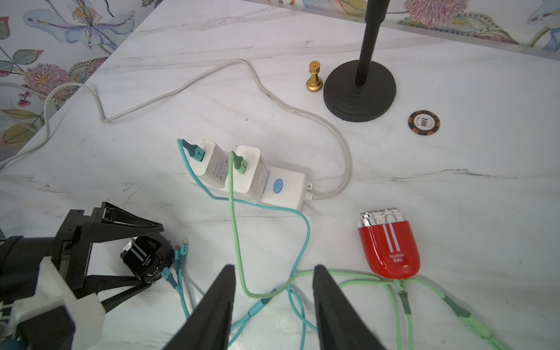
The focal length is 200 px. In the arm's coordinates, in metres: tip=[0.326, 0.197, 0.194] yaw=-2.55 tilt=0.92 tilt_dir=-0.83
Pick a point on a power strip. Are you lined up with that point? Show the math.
Power strip: at (284, 187)
Spot straight below the gripper: (301, 272)
Error right in the picture ~ -0.015 m
Error up in the picture ~ 0.098 m
Picture right, in the arm's axes = (cos(yaw), sin(yaw)) = (cos(-2.55), sin(-2.55)) = (-0.830, -0.558)
Picture up, in the arm's axes = (-sin(yaw), cos(yaw)) = (0.558, -0.830)
Move = error right * picture right + error up * picture up = -0.015 * (-0.830, -0.558) + 0.098 * (0.558, -0.830) = (0.067, -0.073) m
Goal = tip + move = (0.326, 0.197) + (0.067, -0.073) = (0.393, 0.124) m
Distance to move = sqrt(0.067**2 + (-0.073)**2) = 0.099 m
Lined up (within 0.02 m)? 0.099 >= 0.02, so no
